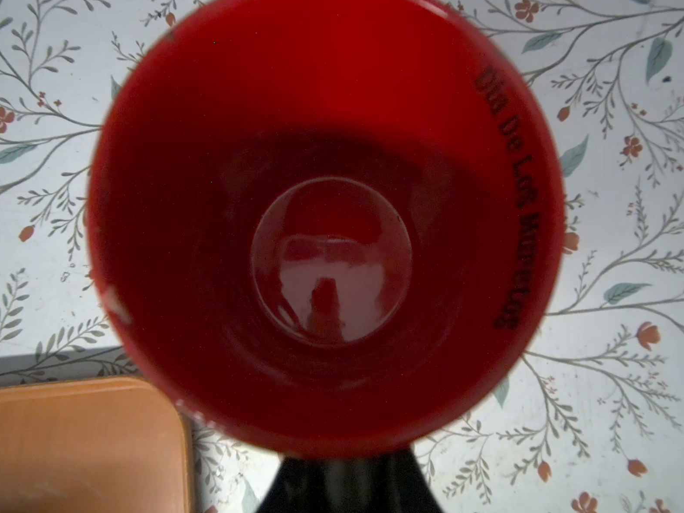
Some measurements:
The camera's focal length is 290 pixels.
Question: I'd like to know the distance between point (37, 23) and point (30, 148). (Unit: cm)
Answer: roughly 7.6 cm

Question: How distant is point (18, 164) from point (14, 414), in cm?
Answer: roughly 13.6 cm

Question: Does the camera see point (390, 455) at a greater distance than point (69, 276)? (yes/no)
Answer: no

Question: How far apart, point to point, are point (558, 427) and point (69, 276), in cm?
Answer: roughly 30.6 cm

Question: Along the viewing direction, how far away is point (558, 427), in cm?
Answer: roughly 17.5 cm

